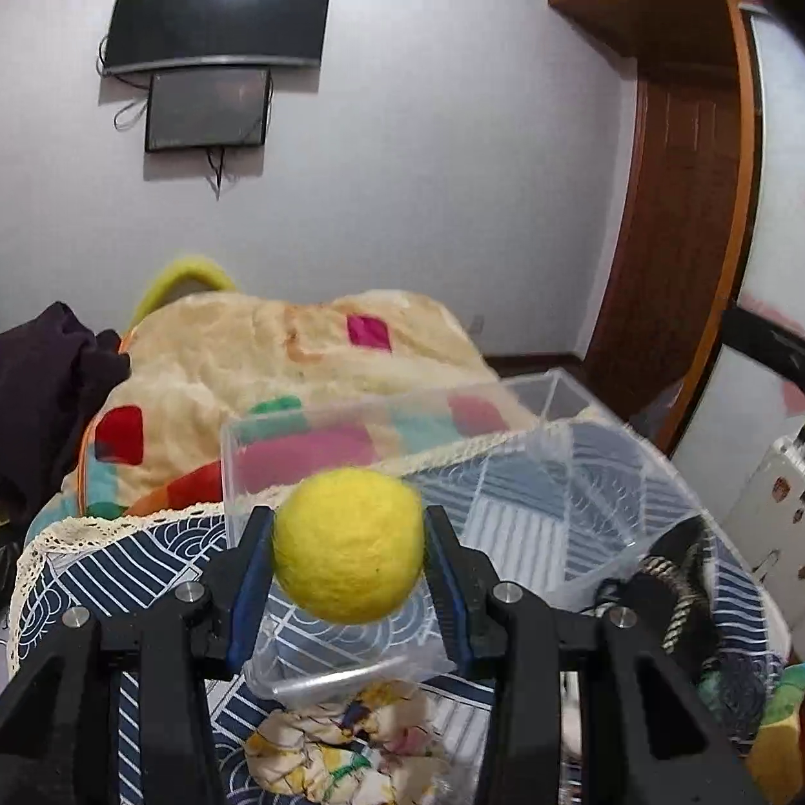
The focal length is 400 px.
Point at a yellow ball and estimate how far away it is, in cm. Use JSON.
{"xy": [348, 546], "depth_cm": 9.5}
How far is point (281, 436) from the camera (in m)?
0.235
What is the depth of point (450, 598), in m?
0.081
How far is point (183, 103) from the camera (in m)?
0.848
